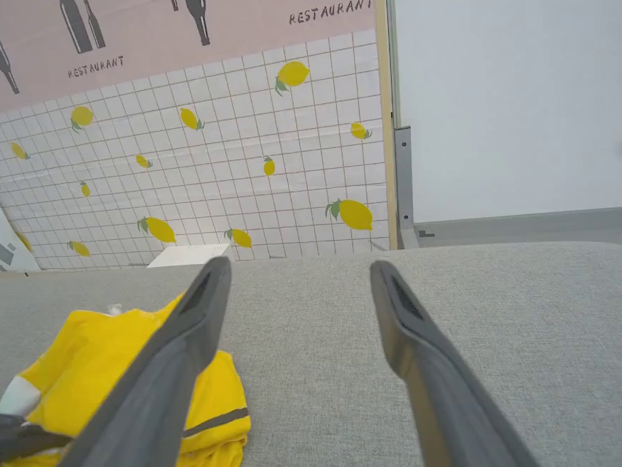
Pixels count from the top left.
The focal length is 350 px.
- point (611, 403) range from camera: 22.0 cm
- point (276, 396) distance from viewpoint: 25.4 cm
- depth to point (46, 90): 87.1 cm
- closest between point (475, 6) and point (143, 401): point (143, 401)
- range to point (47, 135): 93.1 cm
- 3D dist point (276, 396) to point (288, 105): 69.1 cm
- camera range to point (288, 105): 80.8 cm
